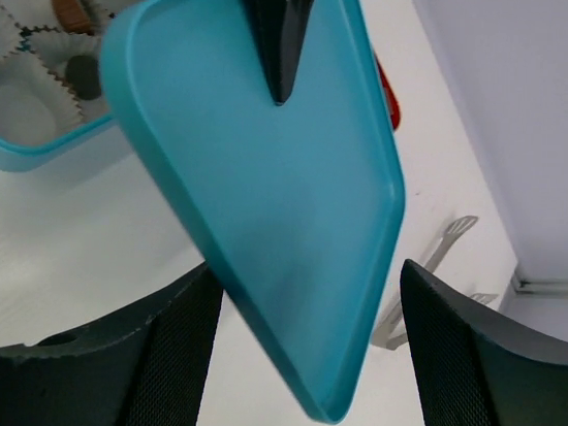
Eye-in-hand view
Only counting the approach direction, the vacant crinkled paper cup seen at (x=32, y=108) is forward of the fingertip plane by 6 inches.
The chocolate seen at (x=73, y=20) lies ahead of the gripper tips, along the gripper axis, by 8 inches.
Seen from the wrist camera, the chocolate seen at (x=73, y=20) is offset from the fingertips by 6 inches to the left.
In this image, the vacant crinkled paper cup seen at (x=32, y=108) sits on the gripper's left.
